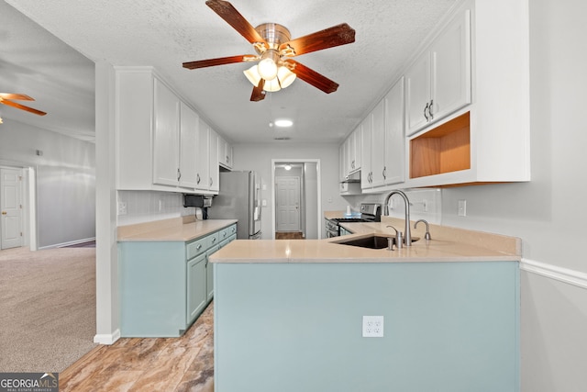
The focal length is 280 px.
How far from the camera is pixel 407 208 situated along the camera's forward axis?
74.3 inches

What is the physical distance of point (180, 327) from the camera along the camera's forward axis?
8.13 ft

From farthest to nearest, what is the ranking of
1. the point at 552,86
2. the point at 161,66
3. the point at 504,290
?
1. the point at 161,66
2. the point at 504,290
3. the point at 552,86

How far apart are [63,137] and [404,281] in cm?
765

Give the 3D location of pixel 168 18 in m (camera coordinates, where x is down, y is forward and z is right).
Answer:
(-1.13, 1.81, -0.80)

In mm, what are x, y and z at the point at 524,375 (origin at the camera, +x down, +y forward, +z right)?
(993, 1577, 1280)

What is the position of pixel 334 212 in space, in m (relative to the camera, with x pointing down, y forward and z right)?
(0.33, 5.70, 0.82)

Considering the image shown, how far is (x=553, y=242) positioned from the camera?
138 centimetres

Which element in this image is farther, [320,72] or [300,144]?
[300,144]

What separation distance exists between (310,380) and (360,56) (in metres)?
2.31

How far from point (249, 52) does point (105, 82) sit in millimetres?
1256

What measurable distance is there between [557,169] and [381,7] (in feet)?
4.24

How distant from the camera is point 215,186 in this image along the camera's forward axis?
418 cm

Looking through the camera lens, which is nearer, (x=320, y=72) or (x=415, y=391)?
(x=415, y=391)

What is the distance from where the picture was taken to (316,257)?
5.33 feet

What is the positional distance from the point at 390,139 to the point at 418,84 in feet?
2.24

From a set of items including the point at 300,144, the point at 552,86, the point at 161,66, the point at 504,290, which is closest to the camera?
the point at 552,86

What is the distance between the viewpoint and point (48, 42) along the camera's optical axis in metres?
2.54

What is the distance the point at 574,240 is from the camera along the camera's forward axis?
1274 millimetres

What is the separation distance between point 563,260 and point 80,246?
26.5 ft

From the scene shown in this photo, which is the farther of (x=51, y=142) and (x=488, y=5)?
(x=51, y=142)

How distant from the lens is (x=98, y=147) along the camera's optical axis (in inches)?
94.0

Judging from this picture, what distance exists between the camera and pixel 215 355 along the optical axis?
162 cm
